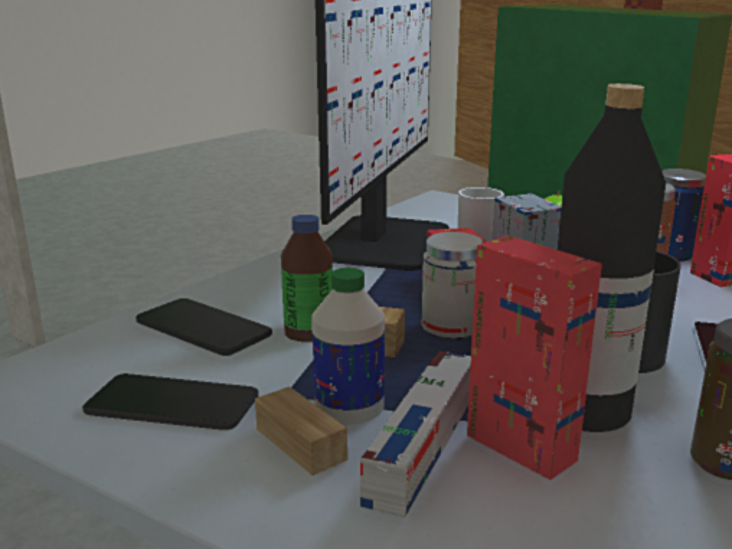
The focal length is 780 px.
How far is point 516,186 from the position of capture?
91.07 inches

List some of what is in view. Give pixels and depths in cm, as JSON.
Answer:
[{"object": "monitor", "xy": [371, 82], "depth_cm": 106.1}, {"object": "jar", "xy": [450, 284], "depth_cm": 87.4}, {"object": "phone", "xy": [172, 401], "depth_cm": 76.7}]

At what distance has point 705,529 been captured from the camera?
583 millimetres

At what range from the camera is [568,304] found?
23.15 inches

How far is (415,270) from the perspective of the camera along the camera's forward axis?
112.0 cm

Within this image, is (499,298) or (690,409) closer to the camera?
(499,298)

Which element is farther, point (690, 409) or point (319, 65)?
point (319, 65)

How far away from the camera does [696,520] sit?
23.34 inches

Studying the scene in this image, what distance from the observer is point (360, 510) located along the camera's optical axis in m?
0.617

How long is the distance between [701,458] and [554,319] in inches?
7.72

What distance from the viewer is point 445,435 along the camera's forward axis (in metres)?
0.693

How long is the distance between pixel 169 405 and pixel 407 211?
0.736 metres

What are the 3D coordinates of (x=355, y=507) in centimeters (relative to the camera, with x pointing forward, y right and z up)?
(62.0, -0.8, -18.6)

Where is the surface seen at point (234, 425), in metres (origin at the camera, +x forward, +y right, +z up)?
(0.732, -0.120, -0.140)

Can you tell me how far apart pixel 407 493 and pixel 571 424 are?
15.3 centimetres

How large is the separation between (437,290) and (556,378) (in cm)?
28.7

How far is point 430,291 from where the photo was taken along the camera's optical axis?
0.892 metres
